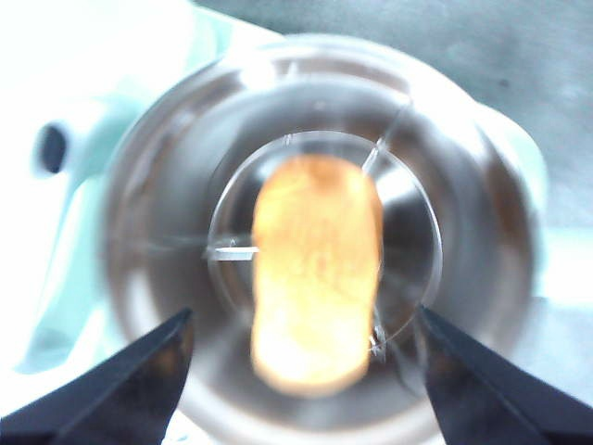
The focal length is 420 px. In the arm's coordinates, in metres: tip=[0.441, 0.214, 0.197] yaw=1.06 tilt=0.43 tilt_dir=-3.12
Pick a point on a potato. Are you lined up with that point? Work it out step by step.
Potato: at (318, 213)
Spot straight below the gripper: (324, 302)
Offset right in the image ≈ -0.003 m
Offset up in the image ≈ 0.033 m
Image right, in the arm's axes = (cos(yaw), sin(yaw)) = (cos(1.06), sin(1.06)) = (0.489, 0.872)
Image up, in the arm's axes = (-sin(yaw), cos(yaw)) = (-0.872, 0.489)
Move = offset right × image right + offset up × image up = -0.003 × (0.489, 0.872) + 0.033 × (-0.872, 0.489) = (-0.030, 0.014) m
Target = tip + move = (0.441, 0.214) + (-0.030, 0.014) = (0.411, 0.228) m
Distance to move = √((-0.030)² + 0.014²) = 0.033 m
Lined up (within 0.02 m)? 0.033 ≥ 0.02, so no
